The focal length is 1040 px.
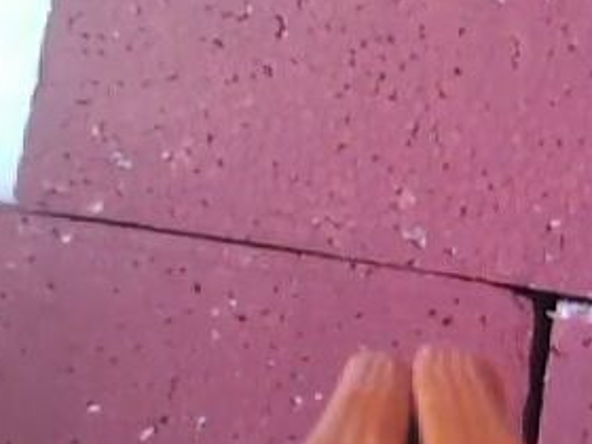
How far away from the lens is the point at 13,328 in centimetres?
25.3

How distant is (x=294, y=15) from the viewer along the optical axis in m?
0.232

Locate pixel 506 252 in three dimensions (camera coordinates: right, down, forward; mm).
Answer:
(44, 7, 214)

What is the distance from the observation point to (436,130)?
0.721ft

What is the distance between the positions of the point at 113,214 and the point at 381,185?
6.4cm

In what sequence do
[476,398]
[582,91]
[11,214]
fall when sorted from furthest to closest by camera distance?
[11,214] > [582,91] > [476,398]

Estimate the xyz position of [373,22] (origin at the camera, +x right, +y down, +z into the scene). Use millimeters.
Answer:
(17, -44, 225)

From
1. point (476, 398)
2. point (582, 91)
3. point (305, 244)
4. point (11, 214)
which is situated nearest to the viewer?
point (476, 398)

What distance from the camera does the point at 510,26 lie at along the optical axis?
215 mm

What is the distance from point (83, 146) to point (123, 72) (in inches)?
0.77

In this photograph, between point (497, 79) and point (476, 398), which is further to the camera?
point (497, 79)

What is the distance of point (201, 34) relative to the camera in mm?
240

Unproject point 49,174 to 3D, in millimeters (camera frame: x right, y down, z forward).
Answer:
(-57, -11, 252)

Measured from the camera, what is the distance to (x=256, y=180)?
0.766 feet

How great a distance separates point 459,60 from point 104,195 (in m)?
0.088

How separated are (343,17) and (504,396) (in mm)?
88

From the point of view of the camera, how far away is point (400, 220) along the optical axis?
0.728 ft

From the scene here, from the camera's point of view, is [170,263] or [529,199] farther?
[170,263]

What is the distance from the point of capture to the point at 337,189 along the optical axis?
22.7cm

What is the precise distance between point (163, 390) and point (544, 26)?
0.378 ft

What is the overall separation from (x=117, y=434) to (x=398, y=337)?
6.8cm

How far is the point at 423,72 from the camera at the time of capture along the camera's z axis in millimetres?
221

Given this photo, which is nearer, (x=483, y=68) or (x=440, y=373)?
(x=440, y=373)
